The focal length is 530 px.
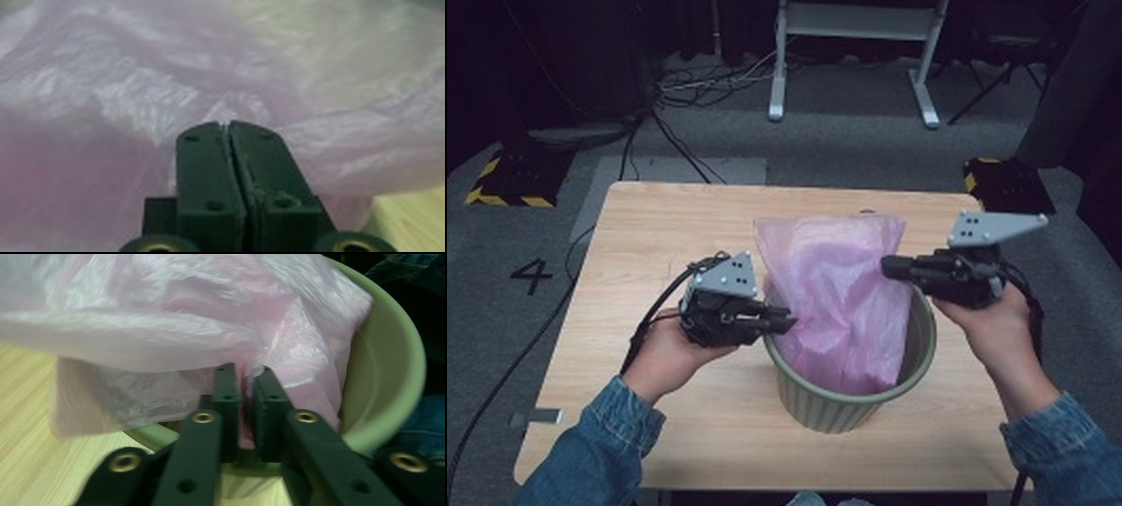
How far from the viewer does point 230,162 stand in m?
0.097

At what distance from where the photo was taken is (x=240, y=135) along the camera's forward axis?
111 mm

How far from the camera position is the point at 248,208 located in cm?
8.2

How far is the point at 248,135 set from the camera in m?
0.111

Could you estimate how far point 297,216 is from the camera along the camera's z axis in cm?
7.8

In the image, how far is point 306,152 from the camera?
14.3cm

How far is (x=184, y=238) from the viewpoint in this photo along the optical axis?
7.8cm

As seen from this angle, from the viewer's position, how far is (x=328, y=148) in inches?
5.76

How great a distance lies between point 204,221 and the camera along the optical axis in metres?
0.078
